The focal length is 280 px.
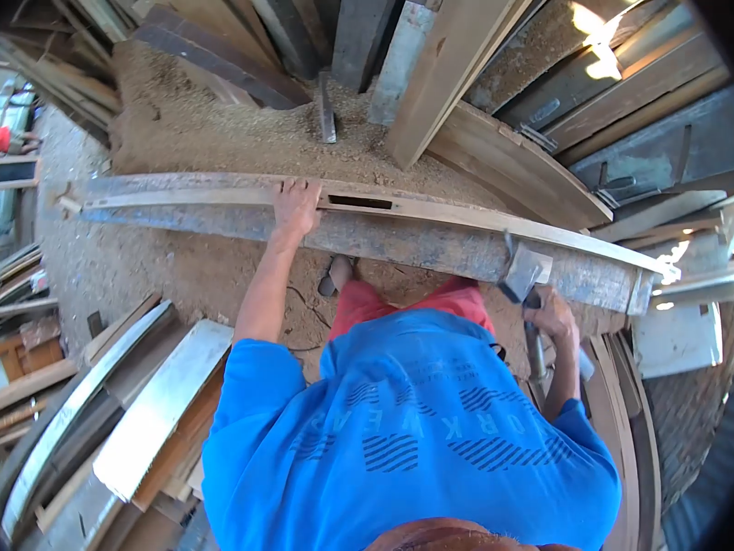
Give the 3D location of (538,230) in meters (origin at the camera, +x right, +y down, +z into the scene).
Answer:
(0.367, -0.095, 0.518)

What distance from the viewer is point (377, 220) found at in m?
0.661

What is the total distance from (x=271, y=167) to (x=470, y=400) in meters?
1.044

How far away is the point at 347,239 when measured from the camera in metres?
0.676

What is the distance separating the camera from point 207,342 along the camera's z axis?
4.116 feet

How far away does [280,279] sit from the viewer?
1.553 ft

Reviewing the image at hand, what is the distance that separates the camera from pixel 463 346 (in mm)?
397

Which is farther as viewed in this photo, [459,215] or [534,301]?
[459,215]

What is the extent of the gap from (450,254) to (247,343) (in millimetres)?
502

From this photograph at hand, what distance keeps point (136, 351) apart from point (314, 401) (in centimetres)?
162.1

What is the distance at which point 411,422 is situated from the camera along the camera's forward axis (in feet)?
0.797

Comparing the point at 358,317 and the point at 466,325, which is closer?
the point at 466,325

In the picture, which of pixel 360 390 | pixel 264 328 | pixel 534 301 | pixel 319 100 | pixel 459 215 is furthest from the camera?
pixel 319 100

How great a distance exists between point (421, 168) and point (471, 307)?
651 mm

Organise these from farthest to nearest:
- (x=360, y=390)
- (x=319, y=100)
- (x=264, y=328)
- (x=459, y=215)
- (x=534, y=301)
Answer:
(x=319, y=100) > (x=459, y=215) > (x=534, y=301) > (x=264, y=328) > (x=360, y=390)

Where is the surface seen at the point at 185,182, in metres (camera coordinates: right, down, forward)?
(-0.527, -0.278, 0.672)

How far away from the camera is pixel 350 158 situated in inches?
40.88

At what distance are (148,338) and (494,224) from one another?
1.789m

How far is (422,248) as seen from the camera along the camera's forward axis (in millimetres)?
672

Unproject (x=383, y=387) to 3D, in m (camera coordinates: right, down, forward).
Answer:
(0.020, 0.127, 0.304)

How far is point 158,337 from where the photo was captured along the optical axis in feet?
4.323

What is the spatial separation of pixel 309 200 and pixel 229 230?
1.007 feet
